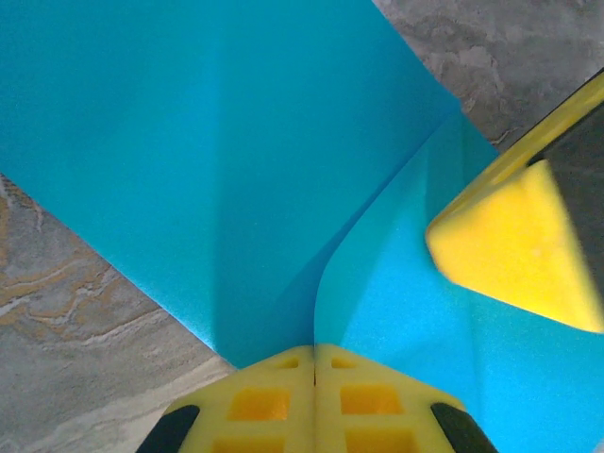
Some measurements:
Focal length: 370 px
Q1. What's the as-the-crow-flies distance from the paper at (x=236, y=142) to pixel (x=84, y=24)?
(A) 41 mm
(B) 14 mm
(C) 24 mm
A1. A

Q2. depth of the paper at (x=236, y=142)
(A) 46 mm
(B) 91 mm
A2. B

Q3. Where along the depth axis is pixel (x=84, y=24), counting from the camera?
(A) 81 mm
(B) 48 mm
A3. A

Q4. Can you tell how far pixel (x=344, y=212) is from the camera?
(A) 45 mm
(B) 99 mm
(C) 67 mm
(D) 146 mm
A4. B

